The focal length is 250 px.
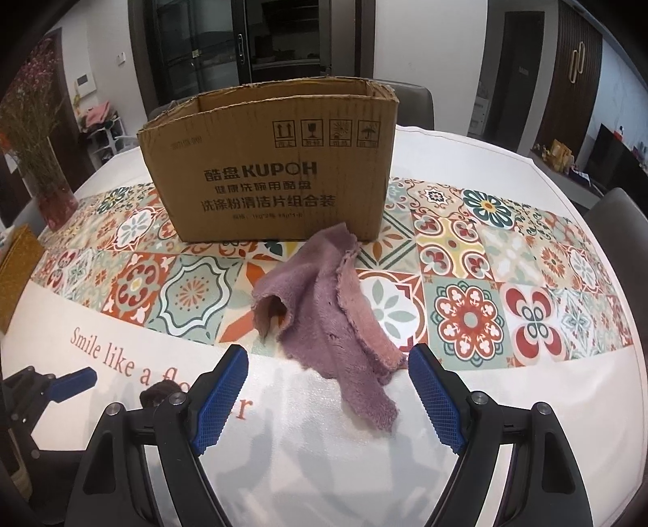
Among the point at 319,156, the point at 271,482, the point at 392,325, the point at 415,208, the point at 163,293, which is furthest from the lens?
the point at 415,208

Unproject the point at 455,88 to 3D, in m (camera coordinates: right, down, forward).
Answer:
(0.704, -1.055, 0.944)

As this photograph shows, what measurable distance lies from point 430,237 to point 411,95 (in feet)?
1.737

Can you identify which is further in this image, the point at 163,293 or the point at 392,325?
the point at 163,293

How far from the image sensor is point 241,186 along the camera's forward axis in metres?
0.208

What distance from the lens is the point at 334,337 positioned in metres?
0.175

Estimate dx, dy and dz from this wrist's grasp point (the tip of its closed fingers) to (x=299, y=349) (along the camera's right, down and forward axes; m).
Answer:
(-0.023, 0.018, 0.062)

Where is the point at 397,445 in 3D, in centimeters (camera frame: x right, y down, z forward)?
(5.1, 12.1, 14.8)

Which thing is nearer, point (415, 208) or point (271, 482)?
point (271, 482)

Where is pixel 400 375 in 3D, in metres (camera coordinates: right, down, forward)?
(0.057, 0.076, 0.181)

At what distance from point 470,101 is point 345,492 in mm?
1647

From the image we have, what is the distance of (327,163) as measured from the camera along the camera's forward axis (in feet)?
0.627

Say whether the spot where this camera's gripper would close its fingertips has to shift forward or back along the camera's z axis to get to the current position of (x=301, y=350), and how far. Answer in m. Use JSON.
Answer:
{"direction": "forward", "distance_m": 0.061}

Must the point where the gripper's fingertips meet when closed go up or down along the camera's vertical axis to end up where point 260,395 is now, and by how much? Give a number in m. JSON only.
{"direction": "down", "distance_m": 0.053}

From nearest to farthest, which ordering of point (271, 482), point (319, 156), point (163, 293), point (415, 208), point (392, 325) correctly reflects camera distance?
point (271, 482) → point (319, 156) → point (392, 325) → point (163, 293) → point (415, 208)

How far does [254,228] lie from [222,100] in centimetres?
19.6

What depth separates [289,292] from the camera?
0.602 ft

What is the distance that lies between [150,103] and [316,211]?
6.453ft

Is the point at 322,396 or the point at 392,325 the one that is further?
the point at 392,325

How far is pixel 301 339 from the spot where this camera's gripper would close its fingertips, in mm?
67

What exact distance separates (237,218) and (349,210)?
0.114 meters

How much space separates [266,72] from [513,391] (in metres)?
3.727

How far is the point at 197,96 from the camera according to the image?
23.6 cm

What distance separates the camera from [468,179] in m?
0.370

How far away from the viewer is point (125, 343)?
0.192 m

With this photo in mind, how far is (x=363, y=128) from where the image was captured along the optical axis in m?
0.165

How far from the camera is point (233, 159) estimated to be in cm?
18.6
